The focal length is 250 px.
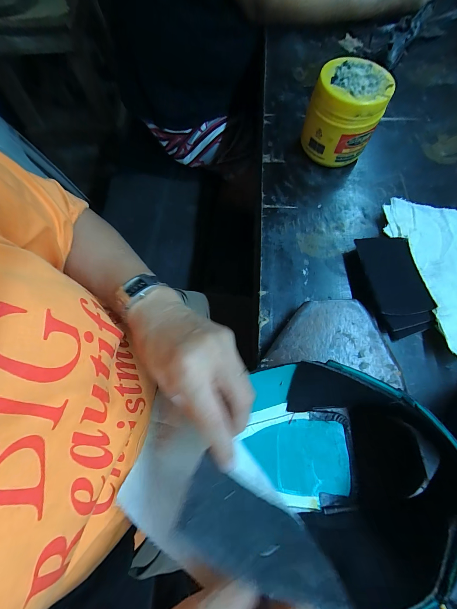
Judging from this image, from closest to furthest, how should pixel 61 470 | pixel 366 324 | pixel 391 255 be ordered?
pixel 61 470, pixel 366 324, pixel 391 255

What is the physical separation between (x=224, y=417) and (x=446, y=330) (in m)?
0.28

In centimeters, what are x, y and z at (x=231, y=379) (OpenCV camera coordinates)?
(0.2, 5.4, 18.0)

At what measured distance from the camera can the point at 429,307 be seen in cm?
30.3

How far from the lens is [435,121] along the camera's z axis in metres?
0.39

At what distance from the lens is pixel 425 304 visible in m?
0.30

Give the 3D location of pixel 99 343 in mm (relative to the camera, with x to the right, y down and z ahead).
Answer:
(-106, 32, 209)

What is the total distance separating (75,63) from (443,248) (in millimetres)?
1484

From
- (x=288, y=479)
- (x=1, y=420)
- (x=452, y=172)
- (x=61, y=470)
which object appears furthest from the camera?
(x=452, y=172)

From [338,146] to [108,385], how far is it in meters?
0.39

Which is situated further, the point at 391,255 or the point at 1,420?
the point at 391,255

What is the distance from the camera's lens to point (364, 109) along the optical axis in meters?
0.29

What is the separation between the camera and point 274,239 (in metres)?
0.35

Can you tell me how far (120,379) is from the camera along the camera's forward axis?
0.24m

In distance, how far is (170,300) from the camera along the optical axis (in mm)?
237

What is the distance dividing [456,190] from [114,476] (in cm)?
55.4

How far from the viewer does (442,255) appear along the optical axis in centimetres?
33.2

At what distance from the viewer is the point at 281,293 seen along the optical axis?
0.33 metres

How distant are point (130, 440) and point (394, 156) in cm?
51.1

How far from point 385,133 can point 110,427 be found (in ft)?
1.76

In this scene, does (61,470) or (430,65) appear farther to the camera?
(430,65)

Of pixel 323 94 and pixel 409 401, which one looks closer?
pixel 409 401

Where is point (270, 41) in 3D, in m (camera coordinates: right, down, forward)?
(0.079, -0.498, 0.476)
